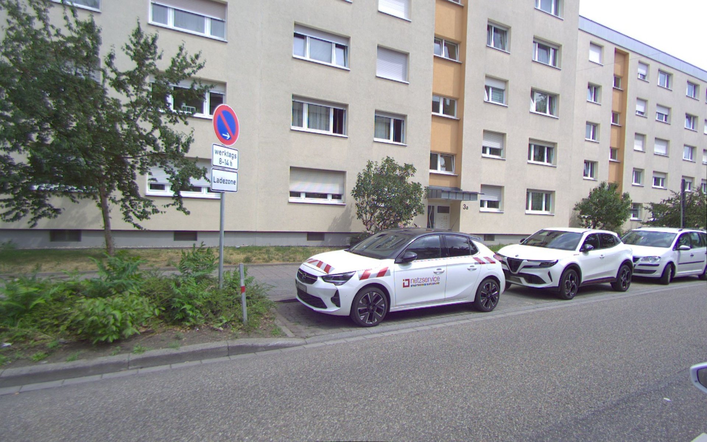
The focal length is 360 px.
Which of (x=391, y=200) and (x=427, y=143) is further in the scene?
(x=427, y=143)

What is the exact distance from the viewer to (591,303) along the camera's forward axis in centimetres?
756

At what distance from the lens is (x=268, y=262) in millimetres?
10515

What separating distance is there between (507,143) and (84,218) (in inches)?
761

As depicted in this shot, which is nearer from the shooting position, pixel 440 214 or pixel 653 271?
pixel 653 271

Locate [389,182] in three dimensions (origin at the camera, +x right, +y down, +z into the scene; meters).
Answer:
(1.51, -1.81, 16.74)

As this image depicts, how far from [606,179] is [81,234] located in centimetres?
3431

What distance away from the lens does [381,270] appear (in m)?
5.68

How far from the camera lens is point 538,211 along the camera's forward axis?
21.3 metres

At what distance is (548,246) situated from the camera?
8.62 metres

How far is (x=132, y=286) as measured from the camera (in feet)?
15.7

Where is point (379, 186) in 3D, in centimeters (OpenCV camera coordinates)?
(91, -142, 1455)

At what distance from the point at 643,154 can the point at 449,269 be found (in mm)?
34131

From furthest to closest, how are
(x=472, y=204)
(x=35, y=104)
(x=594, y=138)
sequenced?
1. (x=594, y=138)
2. (x=472, y=204)
3. (x=35, y=104)

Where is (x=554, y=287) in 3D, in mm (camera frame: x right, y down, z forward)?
(4331, 1332, 7938)

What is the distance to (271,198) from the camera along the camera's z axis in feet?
46.5

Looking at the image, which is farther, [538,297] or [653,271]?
[653,271]

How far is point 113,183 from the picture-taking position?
10026mm

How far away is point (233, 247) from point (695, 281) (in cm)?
1449

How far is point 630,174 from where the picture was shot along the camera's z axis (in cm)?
3053

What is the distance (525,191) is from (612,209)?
27.4 ft

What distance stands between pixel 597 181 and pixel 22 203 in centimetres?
2988

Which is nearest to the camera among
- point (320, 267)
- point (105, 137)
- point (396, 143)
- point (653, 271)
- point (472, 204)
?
point (320, 267)
